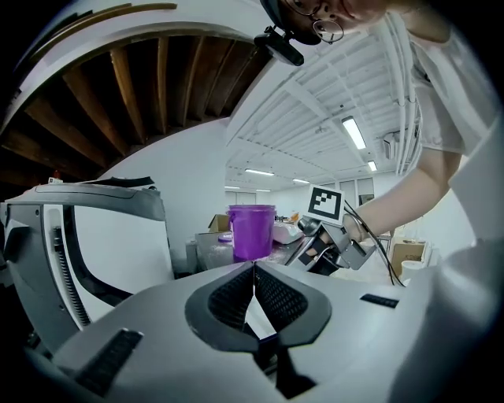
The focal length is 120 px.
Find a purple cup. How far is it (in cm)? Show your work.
Position in the image: (253, 231)
Endpoints: (232, 232), (272, 232)
Size in the image = 272 − 232 = 40 px
Actual size ≈ 12.4 cm
Distance from the camera = focal length × actual size / size in the image = 120 × 12.4 / 40 = 37.2 cm
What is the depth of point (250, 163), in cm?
399.2
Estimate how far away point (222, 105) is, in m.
1.391
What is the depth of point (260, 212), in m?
0.338
